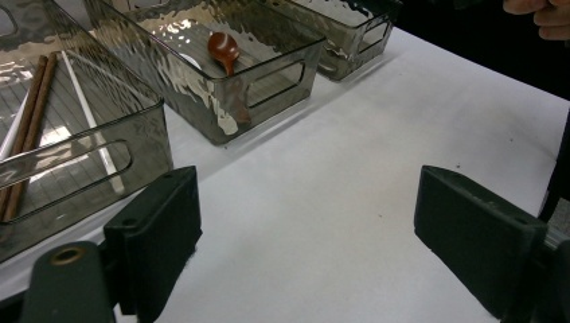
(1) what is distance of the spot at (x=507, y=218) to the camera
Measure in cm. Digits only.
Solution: 6.4
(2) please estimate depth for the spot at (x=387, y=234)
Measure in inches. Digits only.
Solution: 9.8
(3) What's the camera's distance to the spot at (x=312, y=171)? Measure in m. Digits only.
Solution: 0.285
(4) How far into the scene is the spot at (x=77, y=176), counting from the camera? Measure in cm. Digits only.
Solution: 23.9
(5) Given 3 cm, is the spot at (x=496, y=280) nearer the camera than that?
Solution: nope
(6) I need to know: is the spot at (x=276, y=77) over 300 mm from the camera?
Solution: yep
